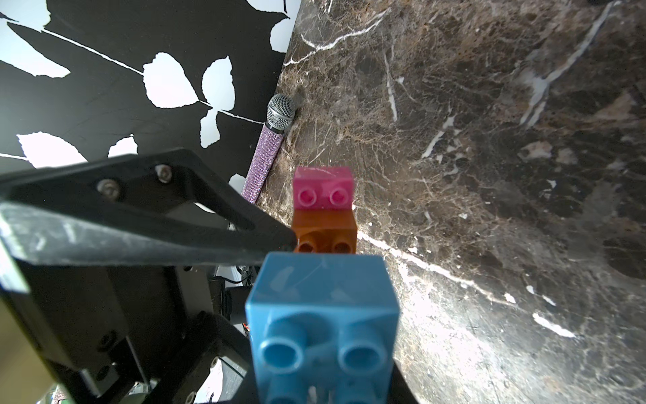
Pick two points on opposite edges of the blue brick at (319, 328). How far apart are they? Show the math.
Real size ≈ 3.1 cm
Opposite edges: (249, 328), (396, 328)
Apparent size = 396 − 249 = 147 px
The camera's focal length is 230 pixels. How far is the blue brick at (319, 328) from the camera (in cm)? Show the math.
Depth = focal length × real size / apparent size = 230 × 3.1 / 147 = 4.9 cm
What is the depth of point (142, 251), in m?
0.070
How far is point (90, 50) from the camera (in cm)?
39.6
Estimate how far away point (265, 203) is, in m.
0.485
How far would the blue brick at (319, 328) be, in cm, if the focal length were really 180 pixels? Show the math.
Depth = focal length × real size / apparent size = 180 × 3.1 / 147 = 3.8 cm
